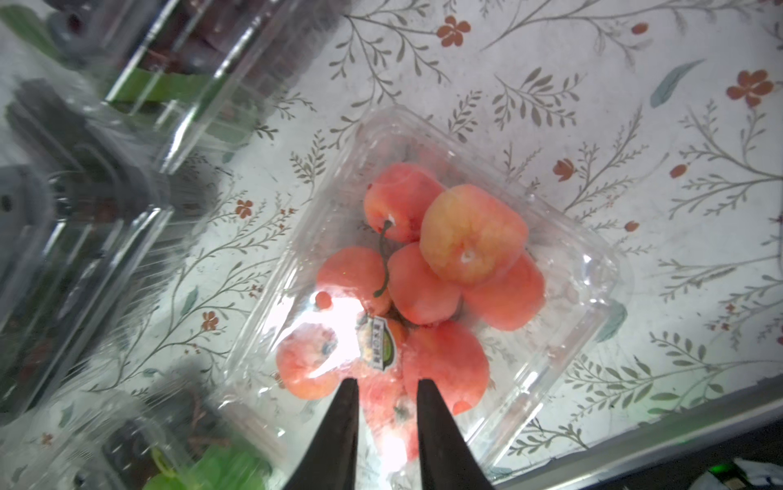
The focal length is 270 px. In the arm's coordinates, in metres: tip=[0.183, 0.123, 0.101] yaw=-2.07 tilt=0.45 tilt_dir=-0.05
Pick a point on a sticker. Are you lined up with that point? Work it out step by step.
Sticker: at (377, 346)
Going straight down, the gripper lands at: (409, 338)
Gap right in the image ~ -0.016 m
Gap up in the image ~ -0.004 m
Image right, in the arm's axes = (cos(yaw), sin(yaw)) = (cos(-2.07), sin(-2.07)) = (-0.479, -0.878)
Image up, in the arm's axes = (-sin(yaw), cos(yaw)) = (0.878, -0.479)
Move = gap right * image right + gap up * image up = -0.016 * (-0.479, -0.878) + (-0.004) * (0.878, -0.479) = (0.004, 0.016) m
Target = tip + move = (0.183, 0.123) + (0.004, 0.016) = (0.187, 0.139) m
Distance to move = sqrt(0.004**2 + 0.016**2) = 0.016 m
Lined up (within 0.02 m)? 0.016 < 0.02, so yes
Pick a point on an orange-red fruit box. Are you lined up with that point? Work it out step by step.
Orange-red fruit box: at (592, 271)
Going straight down, the gripper lands at: (409, 338)
Gap right in the image ~ 0.106 m
Gap up in the image ~ 0.028 m
Image right, in the arm's axes = (cos(yaw), sin(yaw)) = (cos(-2.07), sin(-2.07)) = (-0.479, -0.878)
Image up, in the arm's axes = (-sin(yaw), cos(yaw)) = (0.878, -0.479)
Move = gap right * image right + gap up * image up = 0.106 * (-0.479, -0.878) + 0.028 * (0.878, -0.479) = (-0.026, -0.106) m
Target = tip + move = (0.183, 0.123) + (-0.026, -0.106) = (0.157, 0.017) m
Distance to move = sqrt((-0.026)**2 + (-0.106)**2) = 0.109 m
Lined up (within 0.02 m)? 0.109 >= 0.02, so no
